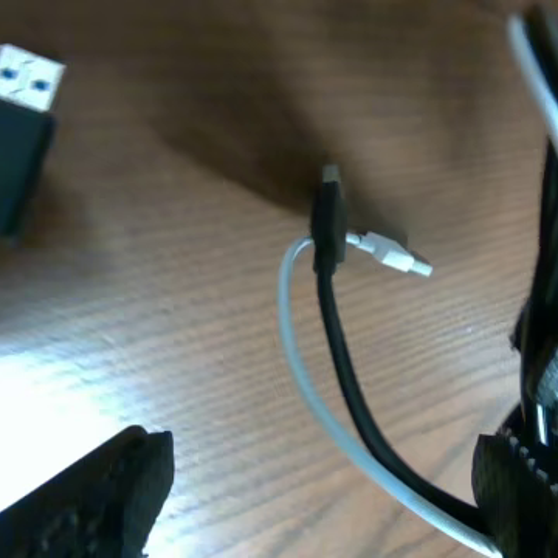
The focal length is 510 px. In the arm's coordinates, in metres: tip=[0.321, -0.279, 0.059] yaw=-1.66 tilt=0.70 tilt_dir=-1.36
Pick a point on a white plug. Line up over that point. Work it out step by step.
White plug: at (24, 75)
Spot straight below the gripper: (177, 347)
Error right in the image ≈ -0.030 m
Error up in the image ≈ 0.071 m
Image right, in the arm's axes = (cos(yaw), sin(yaw)) = (cos(-1.66), sin(-1.66)) = (-0.089, -0.996)
Image up, in the arm's axes = (-sin(yaw), cos(yaw)) = (0.996, -0.089)
Move = error right × image right + error up × image up = -0.030 × (-0.089, -0.996) + 0.071 × (0.996, -0.089) = (0.073, 0.024) m
New position = tip + move = (0.321, -0.279) + (0.073, 0.024) = (0.394, -0.255) m
Distance to move = √(0.073² + 0.024²) = 0.077 m
Lined up already (within 0.02 m)? 0.077 ≥ 0.02, so no
